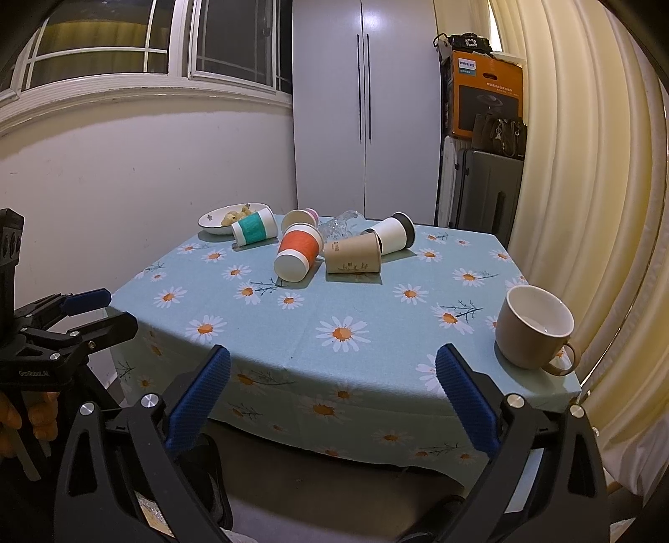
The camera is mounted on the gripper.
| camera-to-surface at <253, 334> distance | 31.1 cm |
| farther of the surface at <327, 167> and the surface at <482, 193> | the surface at <327, 167> |
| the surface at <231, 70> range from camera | 91.5 cm |
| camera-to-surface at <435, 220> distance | 166.0 cm |
